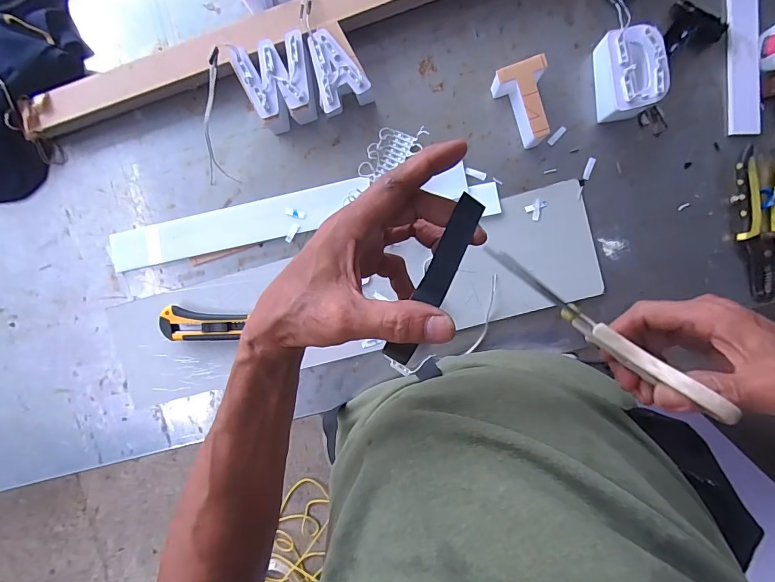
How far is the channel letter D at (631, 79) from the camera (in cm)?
44.6
